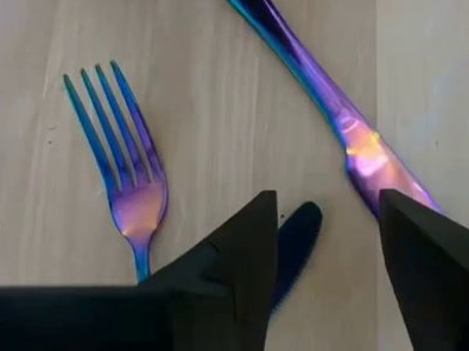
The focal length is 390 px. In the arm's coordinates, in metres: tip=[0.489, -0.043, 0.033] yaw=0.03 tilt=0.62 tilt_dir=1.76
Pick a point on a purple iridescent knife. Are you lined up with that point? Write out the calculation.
Purple iridescent knife: pixel (378, 172)
Spot straight below the gripper: (330, 213)
Gap right in the image: about 0.017 m
Gap up in the image: about 0.014 m
Image right, in the arm's axes = (cos(yaw), sin(yaw)) = (cos(0.03), sin(0.03)) = (1.000, 0.030)
Image up, in the arm's axes = (-sin(yaw), cos(yaw)) = (-0.030, 1.000)
Move = gap right * image right + gap up * image up = 0.017 * (1.000, 0.030) + 0.014 * (-0.030, 1.000) = (0.017, 0.015) m
Goal = tip + move = (0.489, -0.043) + (0.017, 0.015) = (0.506, -0.028) m
Distance to move = sqrt(0.017^2 + 0.015^2) = 0.023 m
Lined up (within 0.02 m)? 0.023 >= 0.02, so no
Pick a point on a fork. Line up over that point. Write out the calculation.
Fork: pixel (135, 185)
Spot straight below the gripper: (330, 213)
Gap right in the image: about -0.075 m
Gap up in the image: about 0.010 m
Image right, in the arm's axes = (cos(yaw), sin(yaw)) = (cos(0.03), sin(0.03)) = (1.000, 0.030)
Image up, in the arm's axes = (-sin(yaw), cos(yaw)) = (-0.030, 1.000)
Move = gap right * image right + gap up * image up = -0.075 * (1.000, 0.030) + 0.010 * (-0.030, 1.000) = (-0.075, 0.008) m
Goal = tip + move = (0.489, -0.043) + (-0.075, 0.008) = (0.414, -0.035) m
Distance to move = sqrt((-0.075)^2 + 0.008^2) = 0.075 m
Already lined up (within 0.02 m)? 0.075 >= 0.02, so no
